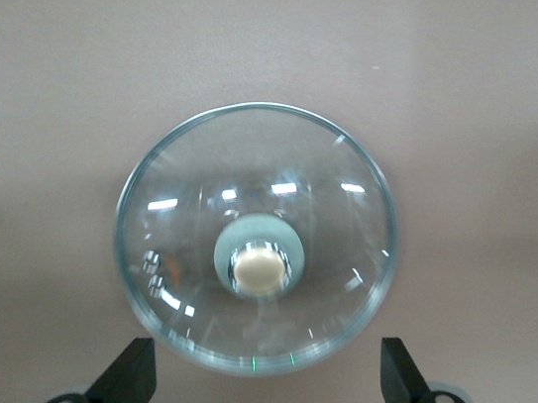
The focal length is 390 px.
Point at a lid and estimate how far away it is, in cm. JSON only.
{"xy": [171, 178], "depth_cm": 32.1}
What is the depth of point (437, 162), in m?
0.340
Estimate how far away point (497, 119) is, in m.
0.338
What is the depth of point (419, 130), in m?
0.333
